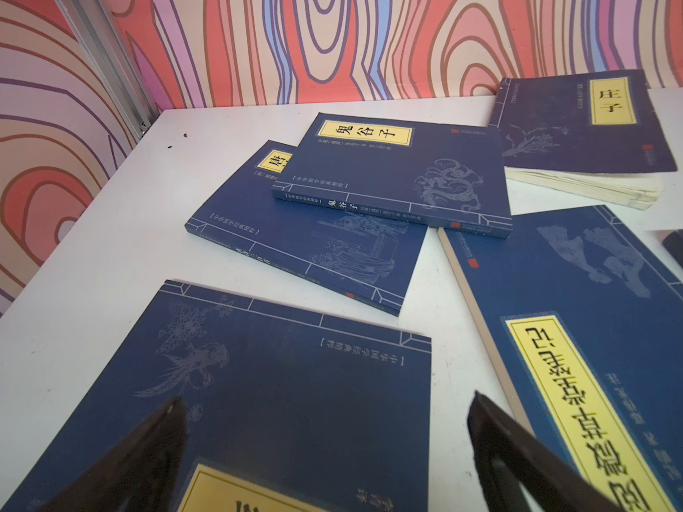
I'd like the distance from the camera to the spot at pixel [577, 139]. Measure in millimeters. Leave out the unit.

270

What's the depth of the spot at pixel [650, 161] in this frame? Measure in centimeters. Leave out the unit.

23.2

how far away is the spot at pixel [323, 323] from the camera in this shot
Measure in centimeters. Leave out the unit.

18.5

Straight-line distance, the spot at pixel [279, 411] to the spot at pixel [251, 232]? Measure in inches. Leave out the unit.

5.1

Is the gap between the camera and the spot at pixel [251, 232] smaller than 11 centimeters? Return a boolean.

False

